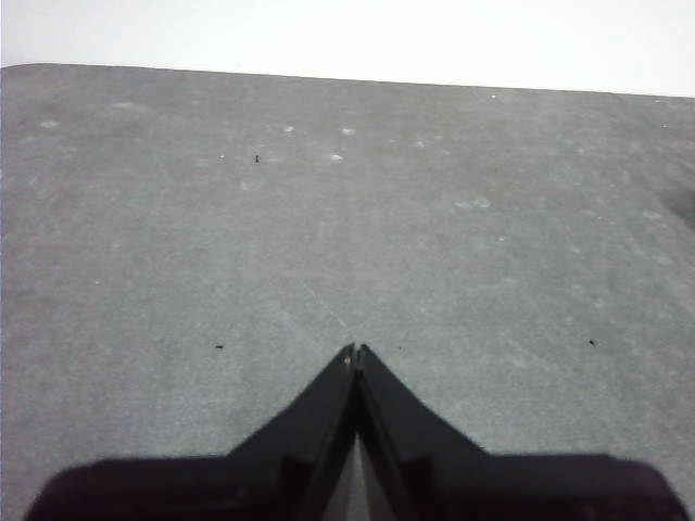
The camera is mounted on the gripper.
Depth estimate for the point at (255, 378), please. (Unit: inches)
10 in
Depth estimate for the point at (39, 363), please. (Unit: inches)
10 in
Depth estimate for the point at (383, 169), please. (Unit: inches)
19 in
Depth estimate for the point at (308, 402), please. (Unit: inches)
4 in
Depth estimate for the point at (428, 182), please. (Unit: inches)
18 in
